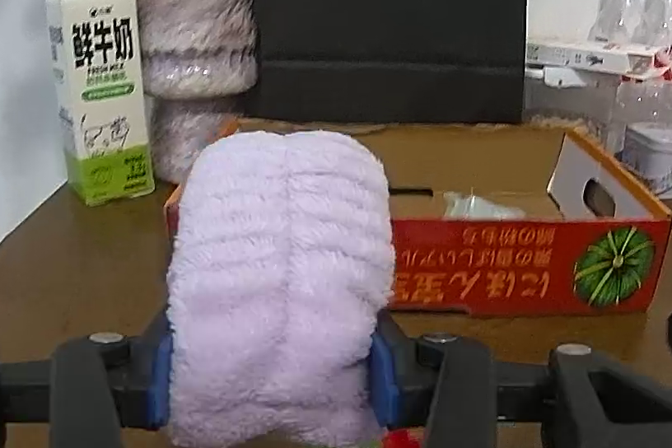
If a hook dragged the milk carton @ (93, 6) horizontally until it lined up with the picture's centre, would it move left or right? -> right
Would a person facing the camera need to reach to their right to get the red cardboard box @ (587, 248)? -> no
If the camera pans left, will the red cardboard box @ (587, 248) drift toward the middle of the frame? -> no
